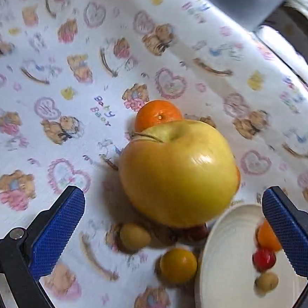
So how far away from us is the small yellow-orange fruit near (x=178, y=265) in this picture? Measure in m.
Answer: 0.135 m.
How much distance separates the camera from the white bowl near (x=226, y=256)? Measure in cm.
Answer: 18.3 cm.
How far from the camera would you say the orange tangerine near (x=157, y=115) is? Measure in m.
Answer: 0.210 m.
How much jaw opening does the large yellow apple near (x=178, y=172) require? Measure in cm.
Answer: 8.4 cm.
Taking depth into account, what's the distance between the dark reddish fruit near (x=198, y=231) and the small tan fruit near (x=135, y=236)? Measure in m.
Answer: 0.060 m.
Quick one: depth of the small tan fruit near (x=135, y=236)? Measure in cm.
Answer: 13.8 cm.
